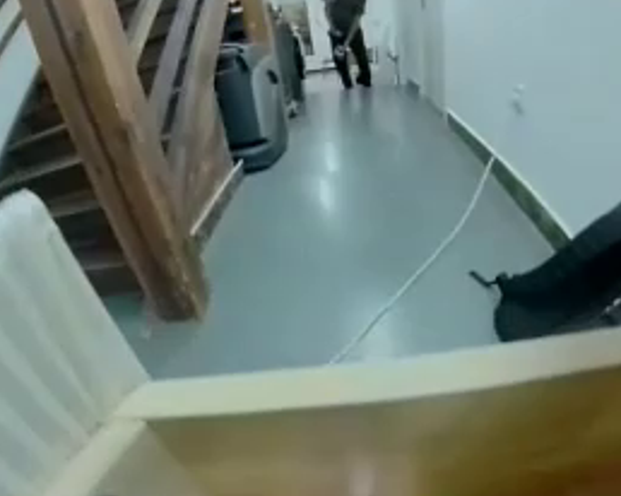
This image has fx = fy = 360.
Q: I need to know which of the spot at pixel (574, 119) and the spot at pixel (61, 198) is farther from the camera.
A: The spot at pixel (61, 198)
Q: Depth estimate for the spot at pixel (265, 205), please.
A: 174 centimetres
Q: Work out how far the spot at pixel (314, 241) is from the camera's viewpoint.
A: 141 centimetres
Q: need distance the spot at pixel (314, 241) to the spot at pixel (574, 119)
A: 97 centimetres
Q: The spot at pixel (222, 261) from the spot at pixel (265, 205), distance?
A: 46 centimetres
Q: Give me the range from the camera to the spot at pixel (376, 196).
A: 168 centimetres
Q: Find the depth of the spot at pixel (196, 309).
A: 108 centimetres
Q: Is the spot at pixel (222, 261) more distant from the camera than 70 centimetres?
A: Yes
